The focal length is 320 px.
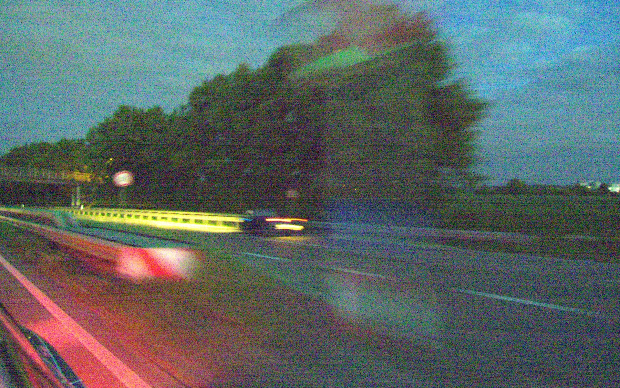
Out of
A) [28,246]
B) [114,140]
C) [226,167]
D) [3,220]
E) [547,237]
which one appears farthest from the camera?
[114,140]

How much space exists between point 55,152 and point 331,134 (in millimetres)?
66101

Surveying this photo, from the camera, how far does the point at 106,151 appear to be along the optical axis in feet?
133

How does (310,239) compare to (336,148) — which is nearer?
(310,239)

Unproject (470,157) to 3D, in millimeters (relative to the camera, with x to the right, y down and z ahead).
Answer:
(8528, -1780, 16581)

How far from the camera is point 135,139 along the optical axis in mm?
39537

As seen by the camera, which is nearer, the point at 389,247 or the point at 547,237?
the point at 389,247

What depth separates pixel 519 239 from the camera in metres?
12.1

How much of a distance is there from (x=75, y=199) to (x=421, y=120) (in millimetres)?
72087

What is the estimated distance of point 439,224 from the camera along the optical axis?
1718cm

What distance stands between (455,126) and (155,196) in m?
37.1

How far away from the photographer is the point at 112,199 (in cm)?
4989

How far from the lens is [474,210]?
59.1 ft

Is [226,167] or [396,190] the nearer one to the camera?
[396,190]

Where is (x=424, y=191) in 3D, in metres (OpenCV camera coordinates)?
(6.36, -0.04, 17.15)

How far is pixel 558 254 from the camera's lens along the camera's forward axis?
11.6m

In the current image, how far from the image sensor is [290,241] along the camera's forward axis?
13548mm

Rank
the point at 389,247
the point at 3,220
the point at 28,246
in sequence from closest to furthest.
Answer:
the point at 28,246 → the point at 389,247 → the point at 3,220

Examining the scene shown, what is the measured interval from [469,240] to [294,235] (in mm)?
7617

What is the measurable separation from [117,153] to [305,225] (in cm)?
3594

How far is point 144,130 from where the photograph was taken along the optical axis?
3786cm

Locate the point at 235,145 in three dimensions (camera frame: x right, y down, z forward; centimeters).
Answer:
(-579, -378, 2682)

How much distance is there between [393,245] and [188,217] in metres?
19.7
